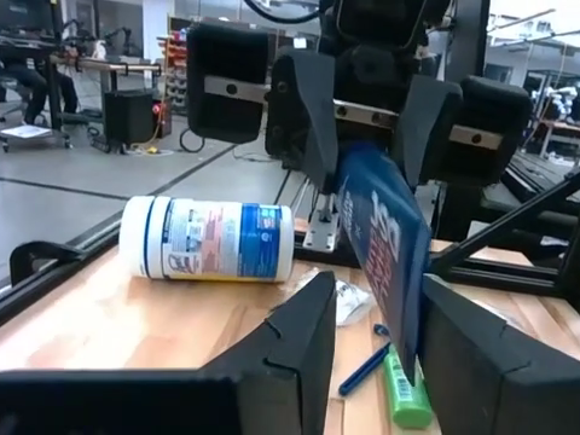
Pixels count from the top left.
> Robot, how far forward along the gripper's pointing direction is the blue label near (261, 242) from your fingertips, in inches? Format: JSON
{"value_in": 14.4}
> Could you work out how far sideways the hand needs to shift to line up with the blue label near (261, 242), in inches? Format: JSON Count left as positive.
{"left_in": 4.3}
